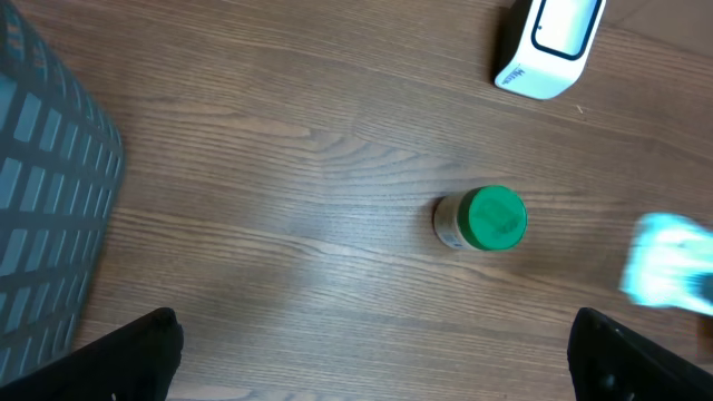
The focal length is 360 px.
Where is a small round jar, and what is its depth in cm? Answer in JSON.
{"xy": [481, 215], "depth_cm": 35.2}
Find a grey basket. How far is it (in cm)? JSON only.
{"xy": [60, 140], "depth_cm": 22.4}
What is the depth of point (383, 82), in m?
0.437
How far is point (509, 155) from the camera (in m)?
0.463
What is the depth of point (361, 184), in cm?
41.7
